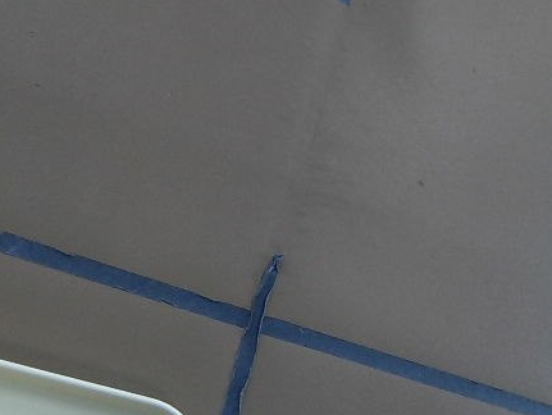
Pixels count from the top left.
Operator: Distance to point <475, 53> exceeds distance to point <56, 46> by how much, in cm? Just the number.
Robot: 8.9
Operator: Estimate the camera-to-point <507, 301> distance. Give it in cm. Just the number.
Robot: 36.5
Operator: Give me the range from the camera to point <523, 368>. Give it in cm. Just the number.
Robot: 35.8
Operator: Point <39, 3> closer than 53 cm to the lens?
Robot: yes
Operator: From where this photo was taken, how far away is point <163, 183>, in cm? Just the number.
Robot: 31.3
